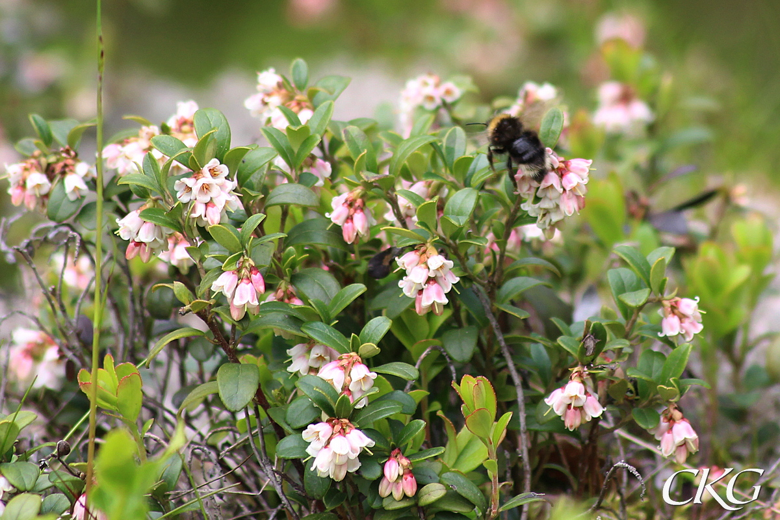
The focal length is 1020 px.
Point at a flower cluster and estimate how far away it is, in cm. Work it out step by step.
Location: (44, 178)
Edges: (8, 186), (92, 168)
Span in the image = sqrt((92 - 8)^2 + (186 - 168)^2) = 86 px
Real span: about 1.6 cm
Depth = focal length * real span / span in the image = 1020 * 1.6 / 86 = 19.0 cm
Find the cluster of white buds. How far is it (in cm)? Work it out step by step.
Location: (554, 191)
Edges: (532, 216), (584, 159)
Span in the image = sqrt((584 - 532)^2 + (216 - 159)^2) = 77 px
Real span: about 1.3 cm
Depth = focal length * real span / span in the image = 1020 * 1.3 / 77 = 17.2 cm
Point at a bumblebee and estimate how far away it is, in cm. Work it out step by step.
Location: (516, 145)
Edges: (489, 121), (546, 173)
Span in the image = sqrt((546 - 489)^2 + (173 - 121)^2) = 77 px
Real span: about 1.4 cm
Depth = focal length * real span / span in the image = 1020 * 1.4 / 77 = 18.5 cm
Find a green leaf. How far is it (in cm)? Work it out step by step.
Location: (316, 234)
Edges: (289, 231), (351, 248)
Span in the image = sqrt((351 - 289)^2 + (248 - 231)^2) = 64 px
Real span: about 1.2 cm
Depth = focal length * real span / span in the image = 1020 * 1.2 / 64 = 19.1 cm
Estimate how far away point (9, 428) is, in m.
0.176
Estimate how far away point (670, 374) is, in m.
0.186
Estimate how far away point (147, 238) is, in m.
0.175
